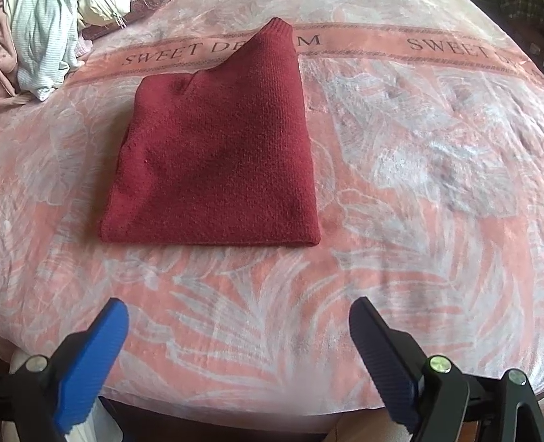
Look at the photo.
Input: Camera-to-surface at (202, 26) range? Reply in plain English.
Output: The photo places the surface at (202, 26) at a depth of 21.9 inches.
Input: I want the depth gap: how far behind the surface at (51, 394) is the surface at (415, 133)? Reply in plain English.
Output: Depth-wise, the surface at (415, 133) exceeds the surface at (51, 394) by 10.2 inches.
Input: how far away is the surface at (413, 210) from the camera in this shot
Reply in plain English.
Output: From the lens, the surface at (413, 210) is about 10.5 inches away.
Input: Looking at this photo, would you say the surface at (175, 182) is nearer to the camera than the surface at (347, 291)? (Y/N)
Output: N
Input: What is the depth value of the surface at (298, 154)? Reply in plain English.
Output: The range from the camera to the surface at (298, 154) is 12.0 inches.
